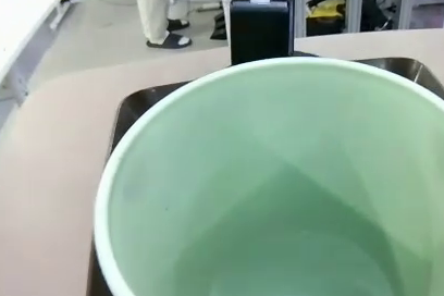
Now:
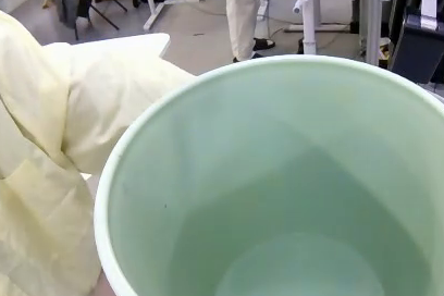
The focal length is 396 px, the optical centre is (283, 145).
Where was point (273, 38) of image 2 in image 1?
[187, 18]
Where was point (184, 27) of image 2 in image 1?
[92, 21]
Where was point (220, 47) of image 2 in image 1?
[131, 32]
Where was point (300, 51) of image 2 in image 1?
[219, 28]
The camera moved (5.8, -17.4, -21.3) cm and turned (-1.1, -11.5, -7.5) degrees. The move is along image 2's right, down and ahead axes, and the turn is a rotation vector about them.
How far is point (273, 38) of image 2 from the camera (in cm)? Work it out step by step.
Match in image 1: (187, 18)
Lens distortion: too large to triangulate
Estimated depth: about 277.3 cm
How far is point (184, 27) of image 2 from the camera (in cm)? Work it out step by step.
Match in image 1: (92, 21)
Lens distortion: too large to triangulate
Estimated depth: about 305.2 cm
